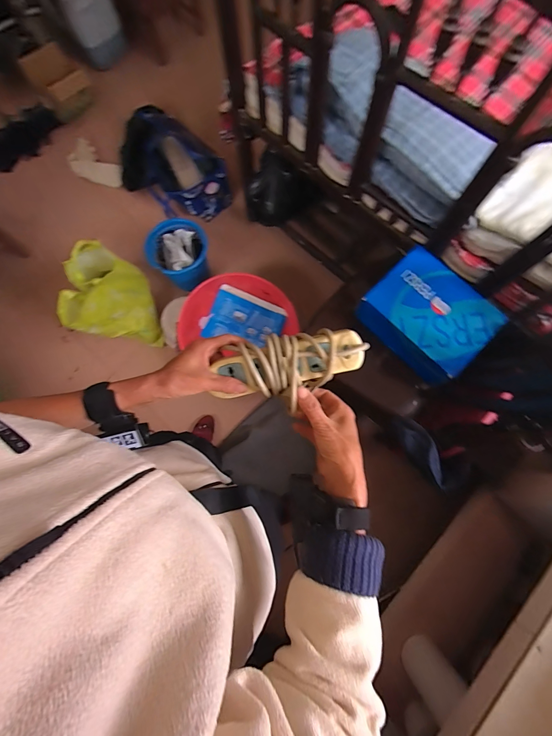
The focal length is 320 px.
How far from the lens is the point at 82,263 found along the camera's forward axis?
1.07 m

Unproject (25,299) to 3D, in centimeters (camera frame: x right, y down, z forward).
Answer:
(-109.7, -29.9, 141.9)

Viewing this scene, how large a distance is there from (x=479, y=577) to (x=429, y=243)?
885 millimetres

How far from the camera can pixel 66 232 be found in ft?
4.67

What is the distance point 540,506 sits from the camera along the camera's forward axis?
808mm

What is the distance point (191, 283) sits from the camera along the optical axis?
1.40 metres

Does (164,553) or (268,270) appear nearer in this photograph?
(164,553)

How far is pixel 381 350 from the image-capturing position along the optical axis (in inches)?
38.59

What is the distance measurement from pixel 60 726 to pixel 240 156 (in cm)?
138.5

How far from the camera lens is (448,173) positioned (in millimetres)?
764

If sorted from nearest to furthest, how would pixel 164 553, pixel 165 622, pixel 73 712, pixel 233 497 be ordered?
pixel 73 712 → pixel 165 622 → pixel 164 553 → pixel 233 497

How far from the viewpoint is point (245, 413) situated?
1304 millimetres

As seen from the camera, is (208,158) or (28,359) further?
(28,359)

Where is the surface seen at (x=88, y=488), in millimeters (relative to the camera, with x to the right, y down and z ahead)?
(-129, 83, 224)

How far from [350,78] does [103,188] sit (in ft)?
3.72

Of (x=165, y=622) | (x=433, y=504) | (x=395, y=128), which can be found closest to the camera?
(x=165, y=622)

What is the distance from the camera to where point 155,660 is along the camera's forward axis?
0.19 metres

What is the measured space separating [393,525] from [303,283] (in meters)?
1.02

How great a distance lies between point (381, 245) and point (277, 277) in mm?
439

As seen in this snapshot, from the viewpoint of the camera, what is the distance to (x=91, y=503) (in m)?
0.21

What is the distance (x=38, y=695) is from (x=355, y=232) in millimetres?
1497

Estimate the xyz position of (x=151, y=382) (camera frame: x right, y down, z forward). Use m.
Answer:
(-0.151, 0.018, 0.395)

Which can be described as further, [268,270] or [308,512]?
[268,270]
